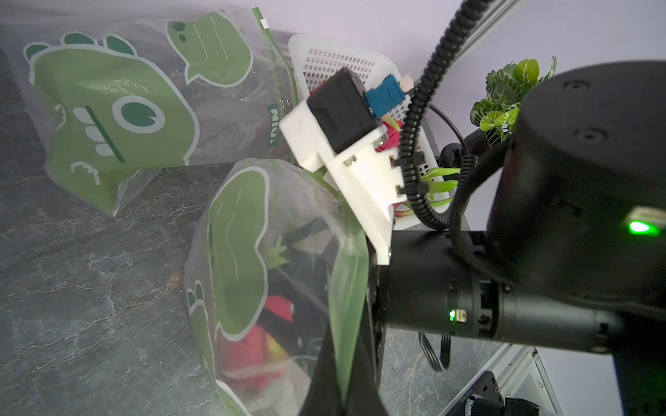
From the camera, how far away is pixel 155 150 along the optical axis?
0.846 ft

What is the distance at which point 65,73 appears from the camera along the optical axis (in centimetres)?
22.7

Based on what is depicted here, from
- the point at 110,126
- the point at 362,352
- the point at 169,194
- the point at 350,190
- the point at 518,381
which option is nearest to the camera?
the point at 362,352

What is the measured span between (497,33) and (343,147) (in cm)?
75.3

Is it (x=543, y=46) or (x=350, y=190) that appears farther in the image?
(x=543, y=46)

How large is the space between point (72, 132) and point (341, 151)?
27.7 cm

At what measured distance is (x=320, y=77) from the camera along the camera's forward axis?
48.8cm

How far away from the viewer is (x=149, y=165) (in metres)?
0.254

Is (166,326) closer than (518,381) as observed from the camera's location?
Yes

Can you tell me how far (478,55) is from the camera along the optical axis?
648 millimetres

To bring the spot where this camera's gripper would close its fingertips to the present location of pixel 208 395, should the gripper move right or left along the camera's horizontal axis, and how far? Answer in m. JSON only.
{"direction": "left", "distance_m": 0.155}

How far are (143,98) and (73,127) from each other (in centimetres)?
6.7

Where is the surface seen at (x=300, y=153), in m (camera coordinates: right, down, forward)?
(-0.019, -0.026, 0.124)

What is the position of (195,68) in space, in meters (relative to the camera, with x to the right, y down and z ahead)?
(-0.177, -0.161, 0.294)

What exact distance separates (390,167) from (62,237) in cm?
37.2

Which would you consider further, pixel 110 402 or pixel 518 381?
pixel 518 381

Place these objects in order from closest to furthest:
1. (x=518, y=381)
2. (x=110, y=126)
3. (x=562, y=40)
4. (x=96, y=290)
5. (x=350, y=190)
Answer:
(x=350, y=190), (x=110, y=126), (x=96, y=290), (x=562, y=40), (x=518, y=381)

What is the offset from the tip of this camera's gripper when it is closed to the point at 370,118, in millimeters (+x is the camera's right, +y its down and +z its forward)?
(17, -89, 17)

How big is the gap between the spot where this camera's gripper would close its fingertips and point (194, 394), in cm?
29.7

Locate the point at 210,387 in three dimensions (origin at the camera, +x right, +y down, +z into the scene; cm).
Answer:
(-15.5, 21.0, 28.7)

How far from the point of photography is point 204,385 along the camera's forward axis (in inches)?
11.27

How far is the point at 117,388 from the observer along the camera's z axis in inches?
9.89

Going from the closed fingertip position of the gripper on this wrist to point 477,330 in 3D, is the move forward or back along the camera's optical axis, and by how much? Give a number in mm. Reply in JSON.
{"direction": "forward", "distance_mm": 17}

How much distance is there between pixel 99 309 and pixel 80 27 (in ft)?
0.925

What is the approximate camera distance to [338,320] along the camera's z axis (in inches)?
3.10

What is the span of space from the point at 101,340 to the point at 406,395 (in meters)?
0.446

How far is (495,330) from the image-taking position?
4.35 inches
